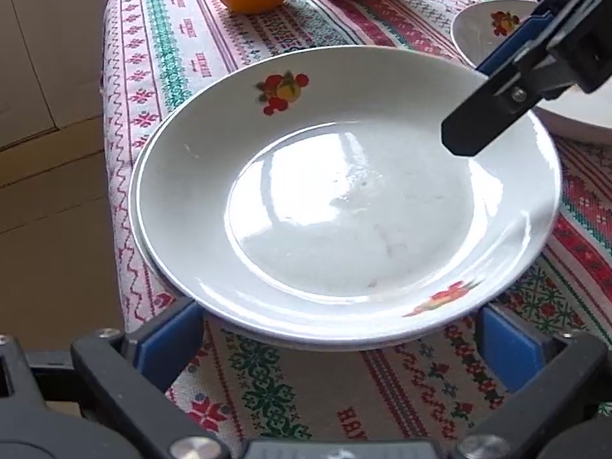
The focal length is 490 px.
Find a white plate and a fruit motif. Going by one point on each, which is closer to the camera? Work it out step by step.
White plate: at (310, 206), depth ≈ 21.1 cm
Fruit motif: at (278, 91), depth ≈ 24.7 cm
Comparison: 21.1 < 24.7
Closer: white plate
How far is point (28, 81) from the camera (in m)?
0.91
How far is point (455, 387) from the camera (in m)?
0.17
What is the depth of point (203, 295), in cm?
14.5
